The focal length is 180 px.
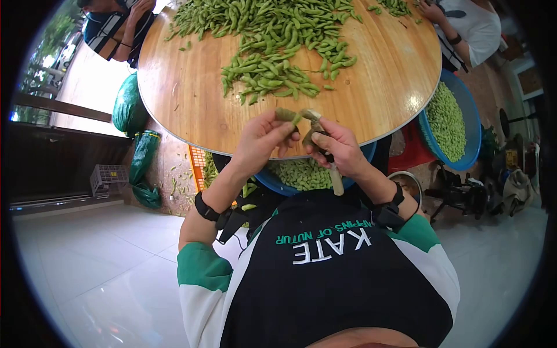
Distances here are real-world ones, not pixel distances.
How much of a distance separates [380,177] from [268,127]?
219 mm

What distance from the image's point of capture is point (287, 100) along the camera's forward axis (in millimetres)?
370

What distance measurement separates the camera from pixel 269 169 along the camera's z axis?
579 millimetres

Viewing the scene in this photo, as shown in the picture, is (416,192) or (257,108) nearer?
(257,108)

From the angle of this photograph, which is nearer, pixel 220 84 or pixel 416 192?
pixel 220 84

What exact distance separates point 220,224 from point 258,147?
0.161m

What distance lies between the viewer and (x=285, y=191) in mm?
496

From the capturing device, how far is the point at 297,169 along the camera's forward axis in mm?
526

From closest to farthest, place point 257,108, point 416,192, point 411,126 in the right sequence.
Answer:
1. point 257,108
2. point 411,126
3. point 416,192

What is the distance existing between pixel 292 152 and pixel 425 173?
50.25 inches

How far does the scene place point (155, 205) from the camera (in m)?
1.144

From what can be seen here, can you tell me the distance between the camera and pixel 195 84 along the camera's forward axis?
15.53 inches

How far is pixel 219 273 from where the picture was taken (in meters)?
0.231

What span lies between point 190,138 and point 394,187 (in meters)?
0.466

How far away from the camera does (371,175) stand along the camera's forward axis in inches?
11.25

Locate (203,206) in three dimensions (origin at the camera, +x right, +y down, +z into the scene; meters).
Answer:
(-0.138, 0.069, 0.290)

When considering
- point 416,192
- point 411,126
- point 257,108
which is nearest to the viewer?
point 257,108

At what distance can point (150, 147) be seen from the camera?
1.219 metres

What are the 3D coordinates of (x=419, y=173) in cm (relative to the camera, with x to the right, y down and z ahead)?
(102.9, 4.0, 103.5)

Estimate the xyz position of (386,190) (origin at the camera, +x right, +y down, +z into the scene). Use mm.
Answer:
(197, 43, 293)

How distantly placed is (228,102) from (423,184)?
4.546 ft

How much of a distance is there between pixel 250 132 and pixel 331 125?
12.9 centimetres
